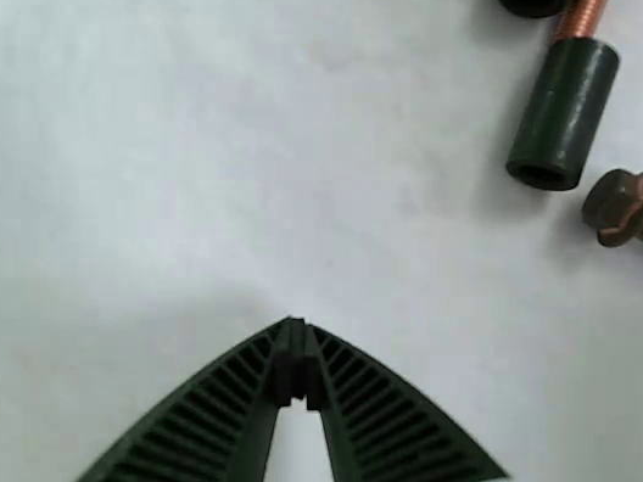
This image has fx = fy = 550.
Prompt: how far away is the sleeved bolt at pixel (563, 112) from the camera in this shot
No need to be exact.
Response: Maybe 13 centimeters.

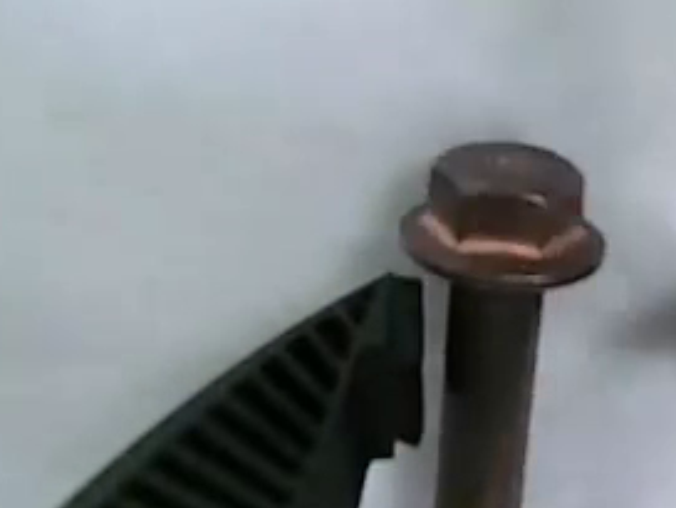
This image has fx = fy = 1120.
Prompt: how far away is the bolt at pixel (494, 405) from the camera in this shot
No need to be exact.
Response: Maybe 12 centimeters.

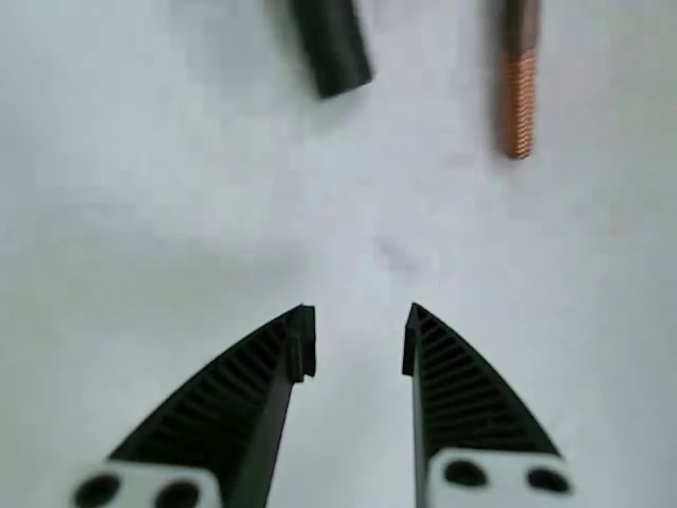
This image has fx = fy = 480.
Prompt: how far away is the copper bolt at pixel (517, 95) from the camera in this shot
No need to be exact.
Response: Maybe 15 centimeters.

